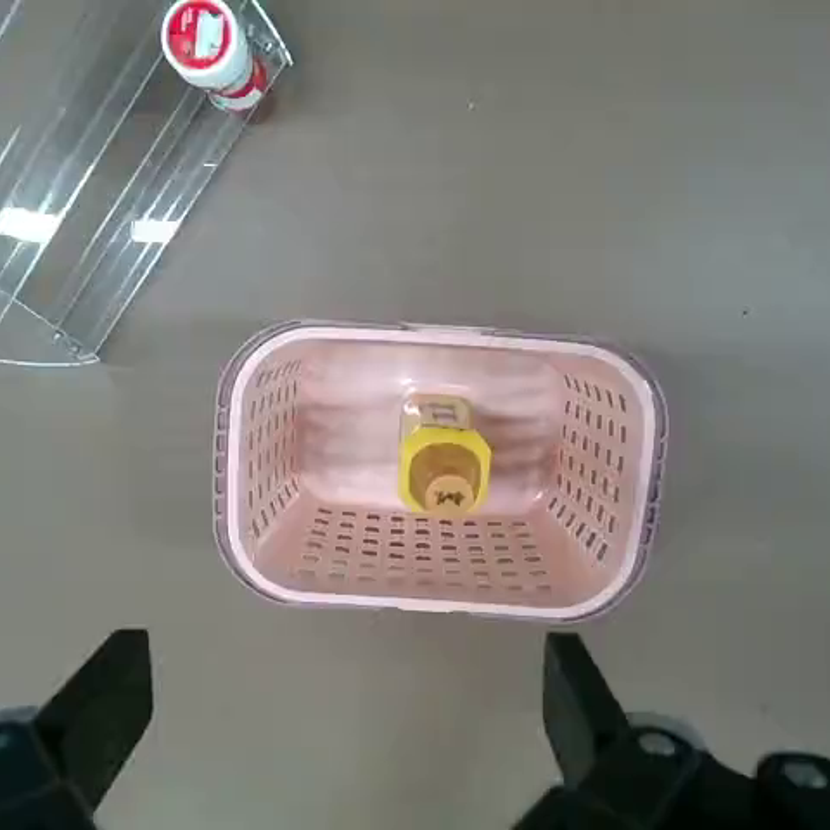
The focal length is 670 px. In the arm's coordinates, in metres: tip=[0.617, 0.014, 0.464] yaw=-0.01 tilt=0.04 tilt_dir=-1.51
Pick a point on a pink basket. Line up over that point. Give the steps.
Pink basket: at (317, 528)
Spot straight below the gripper: (384, 397)
Offset right in the image ≈ -0.057 m
Offset up in the image ≈ -0.106 m
Image right, in the arm's axes = (cos(yaw), sin(yaw)) = (cos(-0.01), sin(-0.01)) = (1.000, -0.010)
Image up, in the arm's axes = (-sin(yaw), cos(yaw)) = (0.010, 1.000)
Move = offset right × image right + offset up × image up = -0.057 × (1.000, -0.010) + (-0.106) × (0.010, 1.000) = (-0.058, -0.105) m
Goal = tip + move = (0.617, 0.014) + (-0.058, -0.105) = (0.559, -0.091) m
Distance to move = √((-0.058)² + (-0.105)²) = 0.120 m
Already lined up (within 0.02 m)? 0.120 ≥ 0.02, so no
